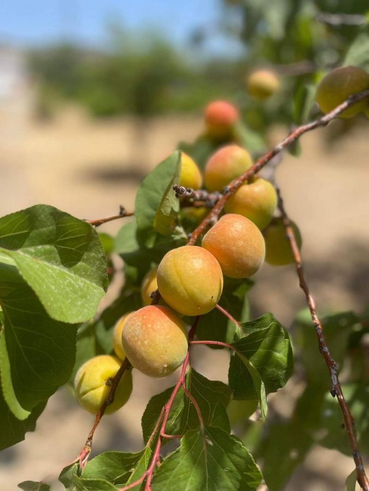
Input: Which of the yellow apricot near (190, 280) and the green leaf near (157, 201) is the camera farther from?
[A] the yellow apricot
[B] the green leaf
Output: B
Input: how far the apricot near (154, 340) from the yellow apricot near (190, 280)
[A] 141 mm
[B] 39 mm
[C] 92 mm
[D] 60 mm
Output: B
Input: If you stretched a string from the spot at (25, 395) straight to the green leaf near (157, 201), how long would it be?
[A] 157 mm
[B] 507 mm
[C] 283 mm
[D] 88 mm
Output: A
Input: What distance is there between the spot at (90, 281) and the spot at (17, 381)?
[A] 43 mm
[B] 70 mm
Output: B
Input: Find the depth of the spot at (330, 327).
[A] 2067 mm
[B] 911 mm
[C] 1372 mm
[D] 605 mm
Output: D
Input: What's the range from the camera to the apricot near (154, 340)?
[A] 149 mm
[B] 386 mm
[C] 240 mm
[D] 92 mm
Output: B
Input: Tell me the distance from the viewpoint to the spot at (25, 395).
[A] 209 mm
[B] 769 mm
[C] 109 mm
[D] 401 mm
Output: D
